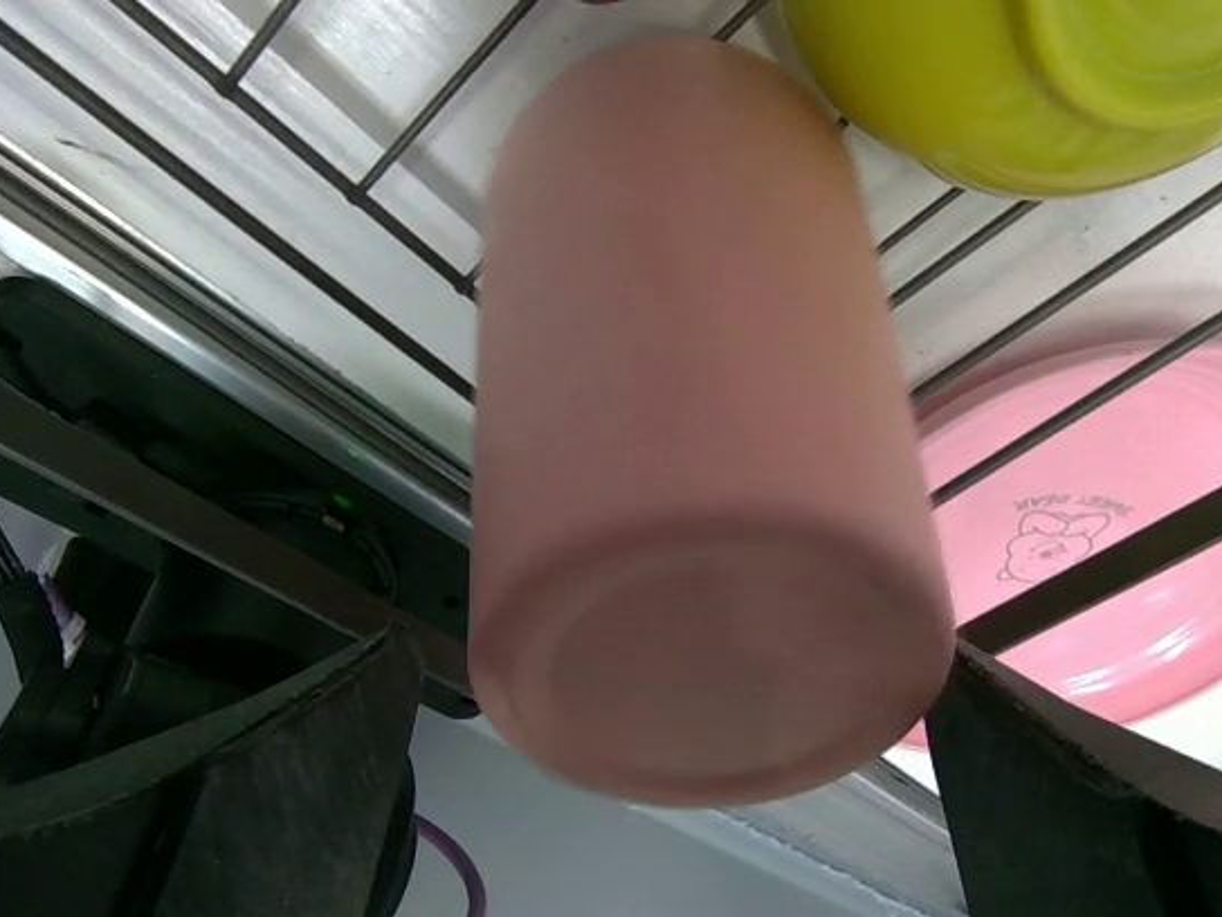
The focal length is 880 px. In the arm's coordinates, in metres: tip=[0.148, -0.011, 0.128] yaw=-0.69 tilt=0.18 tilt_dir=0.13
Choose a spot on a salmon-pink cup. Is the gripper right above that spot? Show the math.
Salmon-pink cup: at (708, 473)
Spot straight below the gripper: (669, 649)
Error right in the image ≈ 0.004 m
Error up in the image ≈ 0.052 m
Image right, in the arm's axes = (cos(yaw), sin(yaw)) = (cos(-0.69), sin(-0.69)) = (0.771, -0.637)
Image up, in the arm's axes = (-sin(yaw), cos(yaw)) = (0.637, 0.771)
Move = error right · image right + error up · image up = 0.004 · (0.771, -0.637) + 0.052 · (0.637, 0.771) = (0.036, 0.038) m
Target = tip + move = (0.148, -0.011) + (0.036, 0.038) = (0.184, 0.027) m
Distance to move = √(0.036² + 0.038²) = 0.052 m
Lined up (within 0.02 m)? 0.052 ≥ 0.02, so no
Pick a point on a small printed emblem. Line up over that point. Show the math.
Small printed emblem: at (1041, 536)
Spot straight below the gripper: (669, 649)
Error right in the image ≈ 0.140 m
Error up in the image ≈ -0.096 m, ignoring height (the point only appears above the landing spot because of the viewpoint)
Image right, in the arm's axes = (cos(yaw), sin(yaw)) = (cos(-0.69), sin(-0.69)) = (0.771, -0.637)
Image up, in the arm's axes = (-sin(yaw), cos(yaw)) = (0.637, 0.771)
Move = error right · image right + error up · image up = 0.140 · (0.771, -0.637) + (-0.096) · (0.637, 0.771) = (0.047, -0.163) m
Target = tip + move = (0.148, -0.011) + (0.047, -0.163) = (0.195, -0.174) m
Distance to move = √(0.047² + (-0.163)²) = 0.170 m
Lined up to begin with (within 0.02 m)? 0.170 ≥ 0.02, so no
